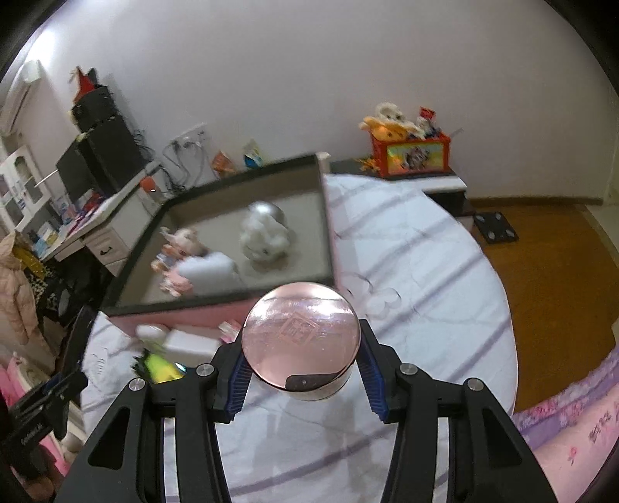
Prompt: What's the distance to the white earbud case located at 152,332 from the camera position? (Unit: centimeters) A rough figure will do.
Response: Maybe 20 centimeters.

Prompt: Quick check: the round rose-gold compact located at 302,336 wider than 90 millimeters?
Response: Nope

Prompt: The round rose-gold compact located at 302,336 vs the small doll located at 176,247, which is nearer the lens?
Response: The round rose-gold compact is closer to the camera.

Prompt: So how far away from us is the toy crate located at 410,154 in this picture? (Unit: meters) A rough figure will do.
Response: Around 0.82 meters.

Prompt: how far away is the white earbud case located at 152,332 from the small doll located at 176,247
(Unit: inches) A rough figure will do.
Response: Around 5 inches.

